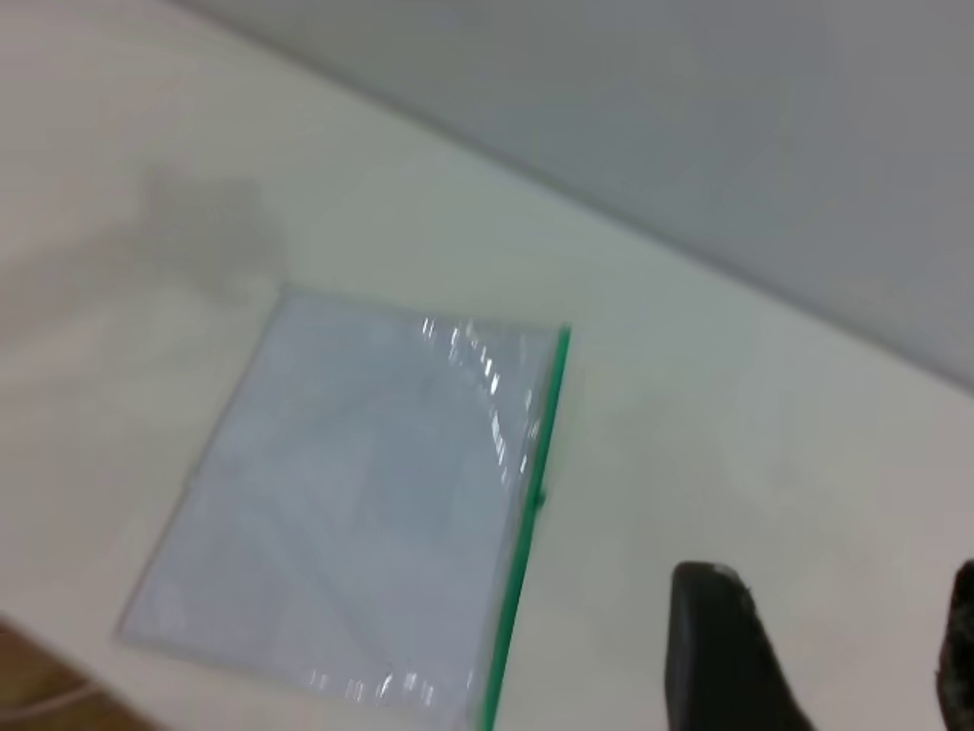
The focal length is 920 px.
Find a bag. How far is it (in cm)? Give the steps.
Pixel: (366, 503)
Opposite edges: (196, 465), (528, 534)
Size in the image = √((528 − 196)² + (534 − 465)²) = 339 px
Physical size ≈ 23.7 cm
Distance from the camera = focal length × physical size / size in the image = 920 × 23.7 / 339 = 64.3 cm
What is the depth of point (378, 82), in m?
0.863
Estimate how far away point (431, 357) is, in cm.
72.9
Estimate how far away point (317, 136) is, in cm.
86.6
